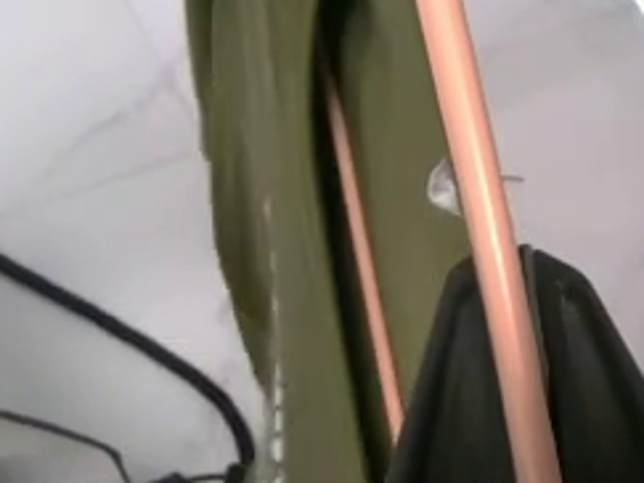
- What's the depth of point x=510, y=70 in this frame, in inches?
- 55.9 inches
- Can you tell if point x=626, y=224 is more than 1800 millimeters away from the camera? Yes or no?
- no
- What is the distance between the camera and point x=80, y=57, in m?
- 1.325 meters
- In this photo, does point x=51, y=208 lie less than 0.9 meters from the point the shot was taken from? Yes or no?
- no
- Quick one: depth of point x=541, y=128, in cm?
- 137.2 centimeters
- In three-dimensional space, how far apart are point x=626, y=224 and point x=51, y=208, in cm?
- 84.3 centimeters
